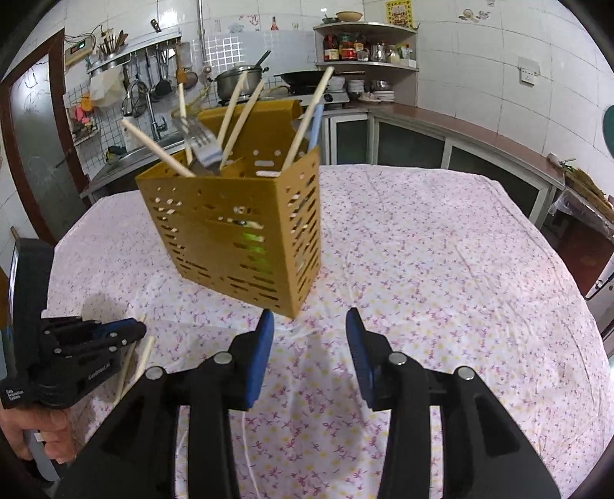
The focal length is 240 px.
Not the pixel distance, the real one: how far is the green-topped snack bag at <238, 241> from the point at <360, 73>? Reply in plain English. I don't see any green-topped snack bag in this image.
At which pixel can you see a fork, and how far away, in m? <202, 138>, 0.150 m
